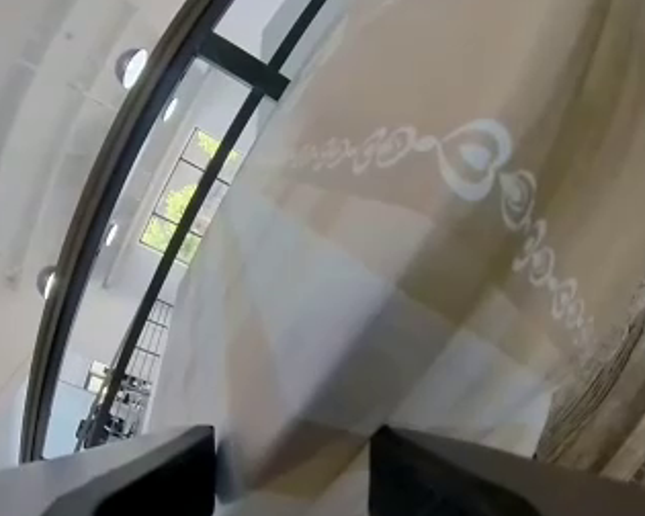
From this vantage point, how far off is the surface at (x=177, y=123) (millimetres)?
5500 millimetres from the camera.
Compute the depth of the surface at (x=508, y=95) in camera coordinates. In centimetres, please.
Estimated at 6.9 centimetres.
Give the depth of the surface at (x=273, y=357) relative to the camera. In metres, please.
I'd estimate 0.096 metres.
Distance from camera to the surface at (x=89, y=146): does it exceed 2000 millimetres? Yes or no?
Yes
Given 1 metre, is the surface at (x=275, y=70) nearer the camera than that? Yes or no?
Yes
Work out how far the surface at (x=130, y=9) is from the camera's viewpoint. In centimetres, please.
The depth is 339.6 centimetres.
